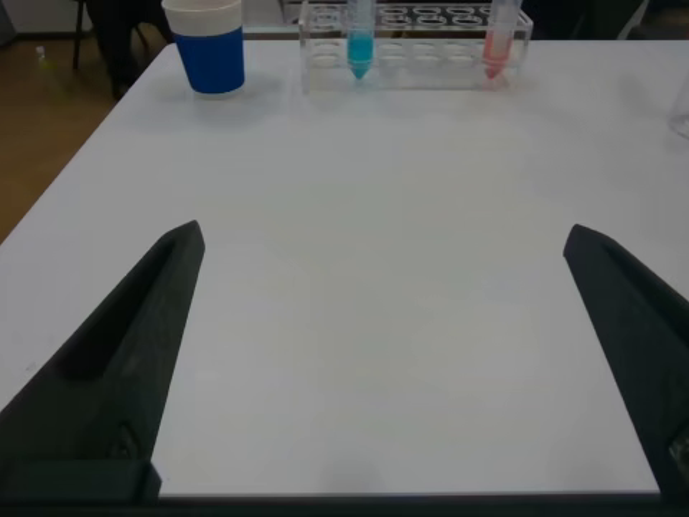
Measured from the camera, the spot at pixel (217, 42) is 45.3 cm away.
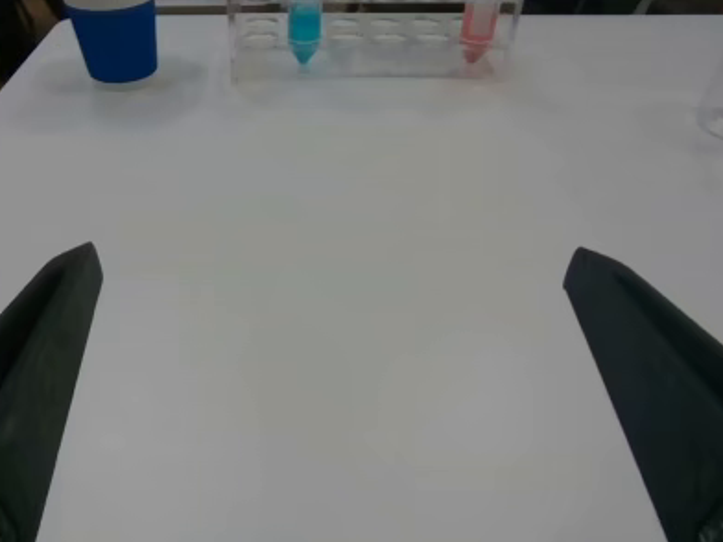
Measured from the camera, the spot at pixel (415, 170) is 41.8 cm away.
